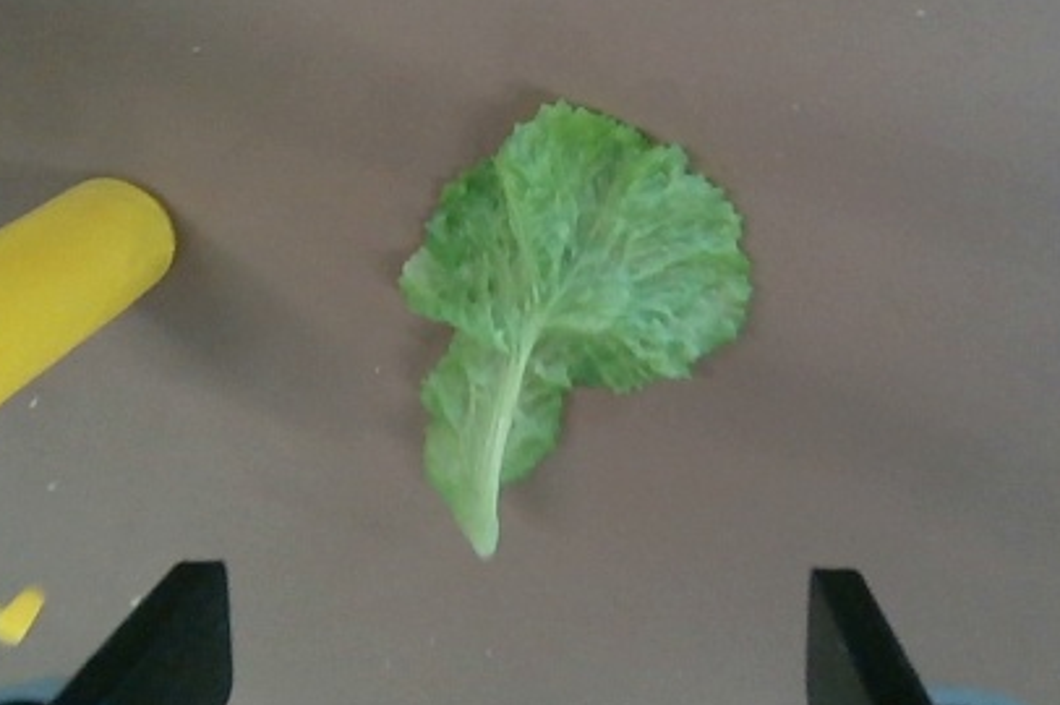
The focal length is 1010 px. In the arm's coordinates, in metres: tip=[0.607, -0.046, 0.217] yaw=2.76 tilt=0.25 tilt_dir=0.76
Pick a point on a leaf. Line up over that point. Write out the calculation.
Leaf: pixel (578, 259)
Spot straight below the gripper: (615, 201)
Gap right in the image ~ -0.013 m
Gap up in the image ~ -0.020 m
Image right, in the arm's axes = (cos(yaw), sin(yaw)) = (cos(2.76), sin(2.76)) = (-0.928, 0.372)
Image up, in the arm's axes = (-sin(yaw), cos(yaw)) = (-0.372, -0.928)
Move = gap right * image right + gap up * image up = -0.013 * (-0.928, 0.372) + (-0.020) * (-0.372, -0.928) = (0.020, 0.014) m
New position = tip + move = (0.607, -0.046) + (0.020, 0.014) = (0.627, -0.032) m
Length of the move = sqrt(0.020**2 + 0.014**2) = 0.024 m
Lined up before moving (within 0.02 m)? 0.024 >= 0.02, so no
